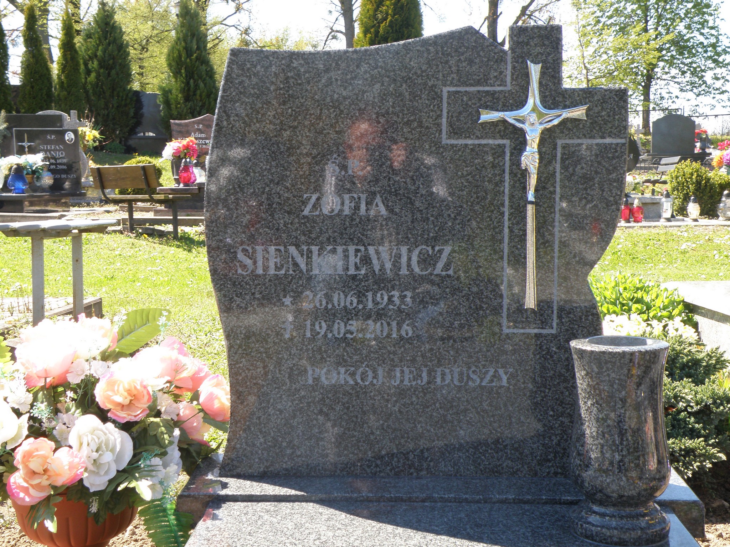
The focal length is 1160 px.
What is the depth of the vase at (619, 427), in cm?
183.5
